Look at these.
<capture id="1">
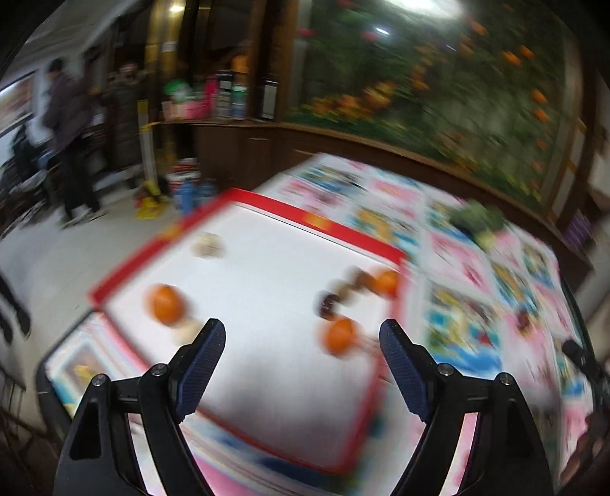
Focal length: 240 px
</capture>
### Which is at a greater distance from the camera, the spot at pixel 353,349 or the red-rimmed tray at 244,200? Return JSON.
{"estimate": "red-rimmed tray at 244,200"}

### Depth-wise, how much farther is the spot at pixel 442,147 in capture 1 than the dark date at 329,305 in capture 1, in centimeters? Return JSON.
{"estimate_cm": 79.9}

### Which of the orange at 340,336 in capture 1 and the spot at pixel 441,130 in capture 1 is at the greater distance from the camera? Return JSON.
{"estimate": "spot at pixel 441,130 in capture 1"}

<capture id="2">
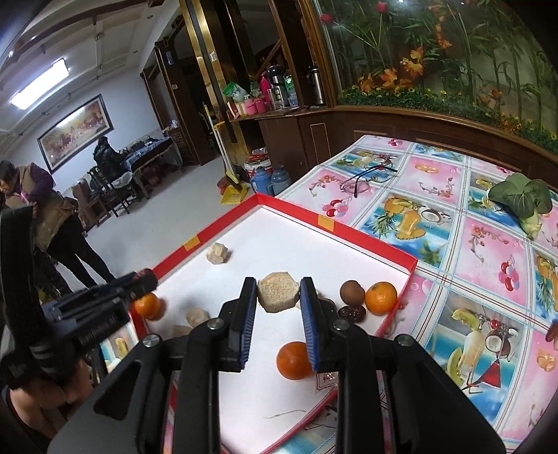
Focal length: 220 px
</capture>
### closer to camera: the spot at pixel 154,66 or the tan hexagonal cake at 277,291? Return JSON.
{"estimate": "tan hexagonal cake at 277,291"}

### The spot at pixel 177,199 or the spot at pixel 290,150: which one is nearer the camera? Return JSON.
{"estimate": "spot at pixel 290,150"}

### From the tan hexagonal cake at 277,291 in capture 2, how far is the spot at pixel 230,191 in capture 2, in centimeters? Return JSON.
{"estimate_cm": 208.0}

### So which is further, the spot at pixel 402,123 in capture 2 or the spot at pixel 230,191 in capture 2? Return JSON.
{"estimate": "spot at pixel 230,191 in capture 2"}

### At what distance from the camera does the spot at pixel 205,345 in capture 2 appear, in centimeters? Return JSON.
{"estimate_cm": 6.3}

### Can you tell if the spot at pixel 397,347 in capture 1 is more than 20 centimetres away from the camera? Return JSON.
{"estimate": false}

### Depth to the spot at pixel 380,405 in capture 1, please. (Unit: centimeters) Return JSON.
{"estimate_cm": 15.9}

